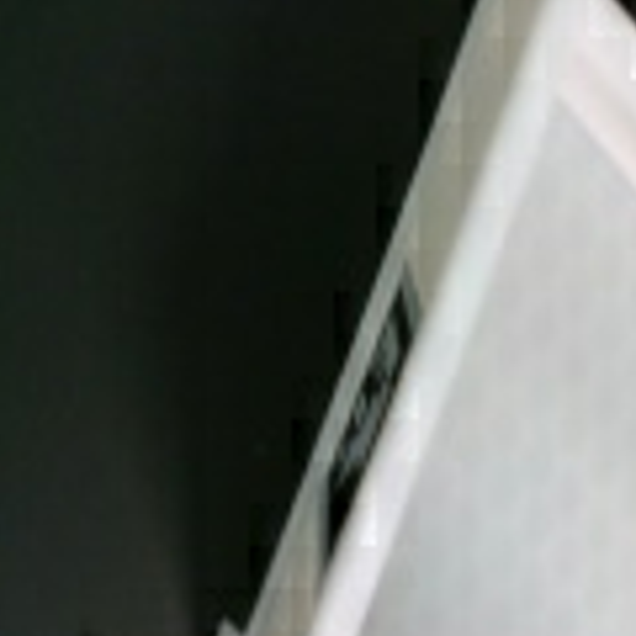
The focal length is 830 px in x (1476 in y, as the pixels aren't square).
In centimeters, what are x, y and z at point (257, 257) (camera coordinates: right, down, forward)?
(-1.0, -0.6, 13.7)

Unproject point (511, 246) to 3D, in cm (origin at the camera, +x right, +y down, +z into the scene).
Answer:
(3.2, -0.7, 13.5)

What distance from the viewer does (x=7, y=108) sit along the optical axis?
0.135m

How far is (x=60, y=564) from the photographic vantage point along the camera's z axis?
5.66 inches

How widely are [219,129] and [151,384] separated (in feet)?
0.085

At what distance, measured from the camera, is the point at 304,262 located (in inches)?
5.40

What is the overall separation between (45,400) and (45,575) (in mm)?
17

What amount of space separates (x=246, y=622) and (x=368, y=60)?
0.057 metres

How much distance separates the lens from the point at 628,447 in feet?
0.456

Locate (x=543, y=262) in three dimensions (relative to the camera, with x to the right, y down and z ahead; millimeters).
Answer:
(37, -5, 136)

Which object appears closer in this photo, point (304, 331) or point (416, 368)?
point (416, 368)

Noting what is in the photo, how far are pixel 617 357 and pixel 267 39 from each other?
0.065 m

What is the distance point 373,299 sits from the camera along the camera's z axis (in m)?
0.137

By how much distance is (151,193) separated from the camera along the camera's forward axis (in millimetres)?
136

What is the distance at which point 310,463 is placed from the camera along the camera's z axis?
141 millimetres

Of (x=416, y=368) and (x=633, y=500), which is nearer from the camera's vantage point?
(x=416, y=368)

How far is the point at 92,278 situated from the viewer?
138 millimetres

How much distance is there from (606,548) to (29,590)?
0.096 meters

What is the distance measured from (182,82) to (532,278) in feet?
0.193

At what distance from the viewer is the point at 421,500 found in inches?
5.54
